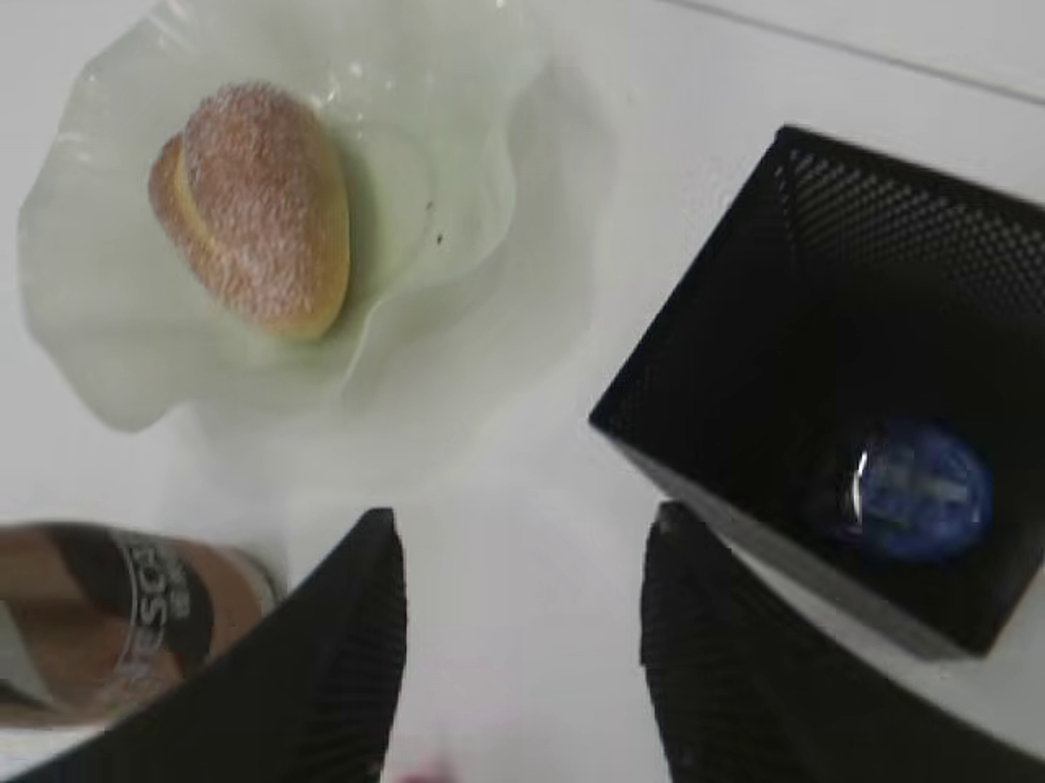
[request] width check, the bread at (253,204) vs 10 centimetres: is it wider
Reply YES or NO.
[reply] NO
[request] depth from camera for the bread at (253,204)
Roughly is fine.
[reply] approx. 11 inches
